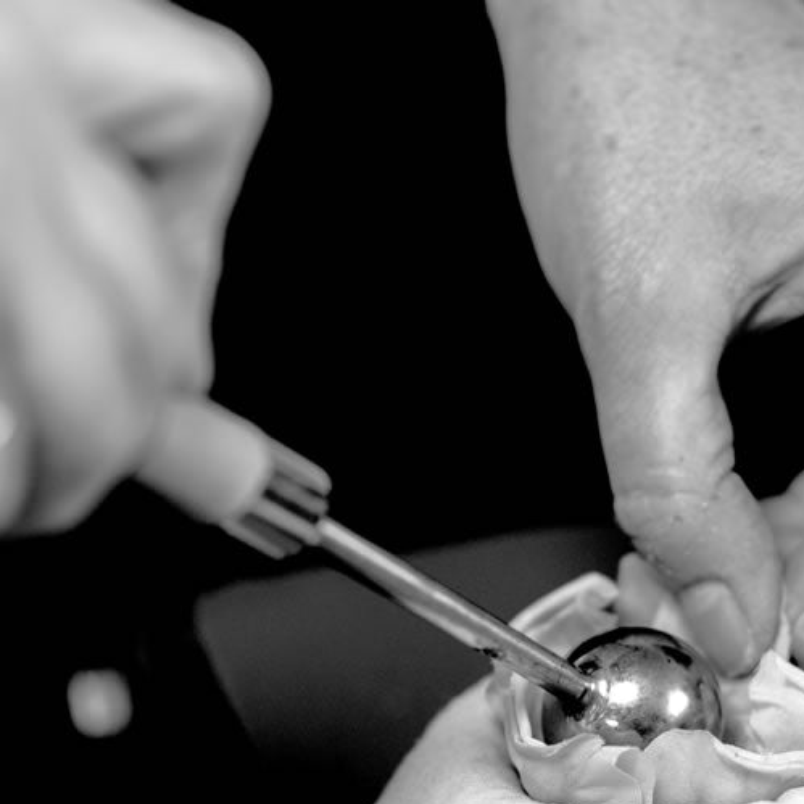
Work out how long the polished metal sphere is. Measure in cm.

2.9 centimeters

To grasp the tool shaft, what opening width is needed? Measure in cm.

0.6 centimeters

Can you measure the fabric flower near (696, 762) to the polished metal sphere near (637, 690)? Measure in cm.

2.0 centimeters

How much distance separates the camera from the fabric flower near (696, 762)? Measure in cm.

37.1 centimeters

